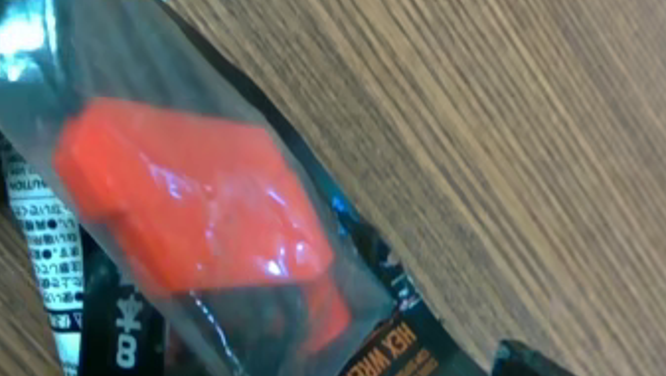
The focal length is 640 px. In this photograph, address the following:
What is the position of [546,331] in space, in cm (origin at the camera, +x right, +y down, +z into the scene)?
(4.7, 3.2, 15.5)

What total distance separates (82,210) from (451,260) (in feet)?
0.289

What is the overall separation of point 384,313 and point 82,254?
0.193 feet

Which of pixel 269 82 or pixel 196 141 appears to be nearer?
pixel 196 141

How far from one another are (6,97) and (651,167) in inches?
6.16

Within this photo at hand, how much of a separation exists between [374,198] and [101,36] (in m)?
0.072

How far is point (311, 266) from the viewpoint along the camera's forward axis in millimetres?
101

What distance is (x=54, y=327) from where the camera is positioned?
9.4 cm

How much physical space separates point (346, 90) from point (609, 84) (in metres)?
0.074

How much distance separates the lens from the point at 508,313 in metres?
0.150

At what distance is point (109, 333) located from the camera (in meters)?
0.088

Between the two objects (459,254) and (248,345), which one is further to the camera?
(459,254)

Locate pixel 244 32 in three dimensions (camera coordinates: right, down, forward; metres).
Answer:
(-0.017, -0.029, 0.119)

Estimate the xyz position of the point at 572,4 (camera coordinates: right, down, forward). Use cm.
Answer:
(5.7, -4.4, 16.2)

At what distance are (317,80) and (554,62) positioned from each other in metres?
0.063

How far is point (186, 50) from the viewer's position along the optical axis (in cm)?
9.2

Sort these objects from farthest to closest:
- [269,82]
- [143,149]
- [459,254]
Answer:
[459,254] > [269,82] > [143,149]

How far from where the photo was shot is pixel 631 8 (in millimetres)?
172

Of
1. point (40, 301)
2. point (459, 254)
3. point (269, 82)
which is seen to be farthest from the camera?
point (459, 254)

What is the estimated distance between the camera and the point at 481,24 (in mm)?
148

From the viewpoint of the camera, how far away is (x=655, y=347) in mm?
173

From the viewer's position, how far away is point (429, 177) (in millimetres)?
140

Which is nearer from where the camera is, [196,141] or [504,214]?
[196,141]
